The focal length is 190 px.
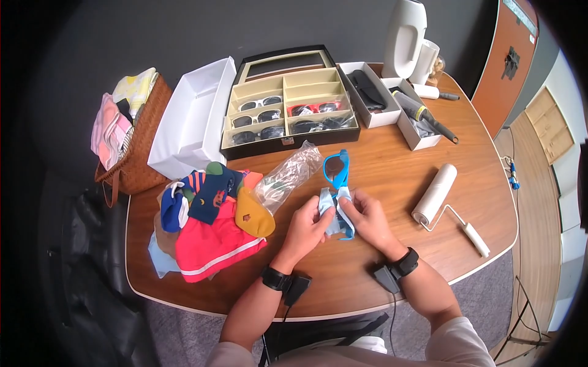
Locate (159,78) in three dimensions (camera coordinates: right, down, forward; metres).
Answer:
(-0.498, -0.370, 0.422)

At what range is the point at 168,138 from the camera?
457 millimetres

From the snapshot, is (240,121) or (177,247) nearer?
(177,247)

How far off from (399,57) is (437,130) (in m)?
0.247

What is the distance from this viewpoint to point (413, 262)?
0.919 ft

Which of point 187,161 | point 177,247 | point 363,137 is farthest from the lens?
point 363,137

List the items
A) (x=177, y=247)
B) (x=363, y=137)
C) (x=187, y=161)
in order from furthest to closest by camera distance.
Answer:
(x=363, y=137)
(x=187, y=161)
(x=177, y=247)

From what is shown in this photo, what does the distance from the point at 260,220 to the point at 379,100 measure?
1.457ft

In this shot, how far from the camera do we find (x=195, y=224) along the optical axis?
0.319m

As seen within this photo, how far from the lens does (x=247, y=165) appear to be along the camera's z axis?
17.89 inches

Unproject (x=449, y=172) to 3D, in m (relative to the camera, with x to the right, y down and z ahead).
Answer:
(0.337, -0.032, 0.342)

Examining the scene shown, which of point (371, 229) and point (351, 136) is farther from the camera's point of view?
point (351, 136)

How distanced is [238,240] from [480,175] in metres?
0.694

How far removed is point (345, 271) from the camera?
0.347 metres

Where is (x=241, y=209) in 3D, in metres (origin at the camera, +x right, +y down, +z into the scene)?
(-0.128, 0.048, 0.371)

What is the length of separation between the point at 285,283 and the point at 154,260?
1.133 ft

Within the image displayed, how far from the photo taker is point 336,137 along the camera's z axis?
0.426 metres

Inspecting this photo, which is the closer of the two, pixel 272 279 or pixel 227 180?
pixel 272 279

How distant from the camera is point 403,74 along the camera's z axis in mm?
452

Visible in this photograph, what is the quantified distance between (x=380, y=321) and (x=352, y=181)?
0.423 meters

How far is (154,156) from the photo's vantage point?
0.389 meters

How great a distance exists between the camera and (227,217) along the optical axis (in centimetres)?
36.5

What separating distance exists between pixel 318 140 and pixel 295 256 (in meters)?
0.261
